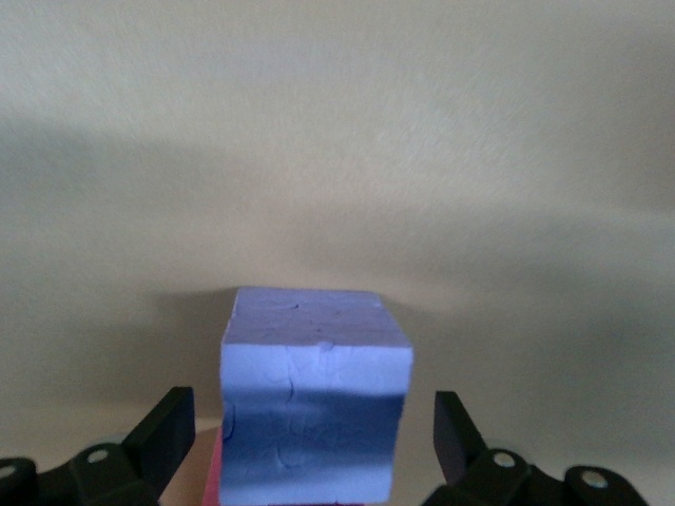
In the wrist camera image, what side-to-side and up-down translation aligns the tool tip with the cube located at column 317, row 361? Move the gripper 0.1 inches to the right and 1.4 inches up.
